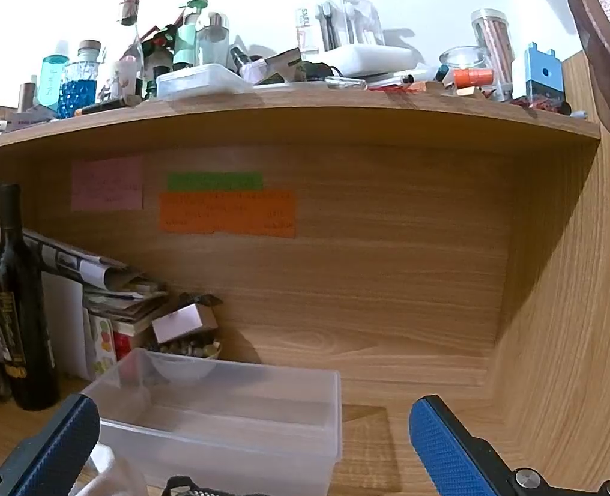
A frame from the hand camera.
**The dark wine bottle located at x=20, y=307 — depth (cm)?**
It's about 33.5 centimeters away.

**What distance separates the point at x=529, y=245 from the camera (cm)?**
Depth: 41.6 centimeters.

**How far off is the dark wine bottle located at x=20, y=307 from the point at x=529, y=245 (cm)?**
The distance is about 62.8 centimeters.

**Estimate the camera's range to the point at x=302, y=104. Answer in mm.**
283 millimeters or so.

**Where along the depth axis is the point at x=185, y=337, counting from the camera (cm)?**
Roughly 47.8 centimeters.

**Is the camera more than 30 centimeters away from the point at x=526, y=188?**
yes

